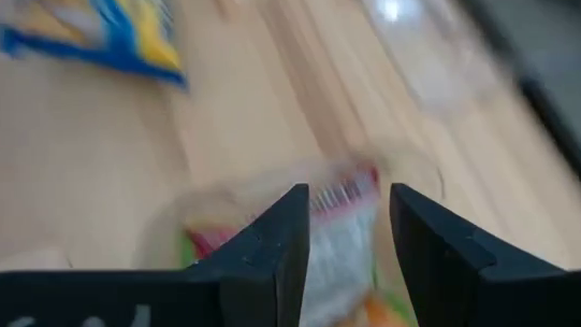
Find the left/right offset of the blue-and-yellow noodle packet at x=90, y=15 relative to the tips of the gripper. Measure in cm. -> 18.0 centimetres left
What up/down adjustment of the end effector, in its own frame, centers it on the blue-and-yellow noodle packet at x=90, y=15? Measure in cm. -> 5.0 centimetres up
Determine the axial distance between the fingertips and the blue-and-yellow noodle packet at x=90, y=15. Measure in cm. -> 17.2 centimetres
